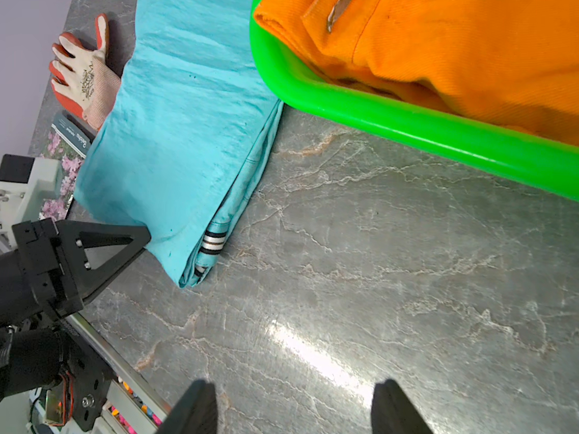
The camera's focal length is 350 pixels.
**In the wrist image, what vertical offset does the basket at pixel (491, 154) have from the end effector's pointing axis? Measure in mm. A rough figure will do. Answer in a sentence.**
From the hand camera's perspective, the basket at pixel (491, 154) is offset from the gripper centerline by 41 mm up.

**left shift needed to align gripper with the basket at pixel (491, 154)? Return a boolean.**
False

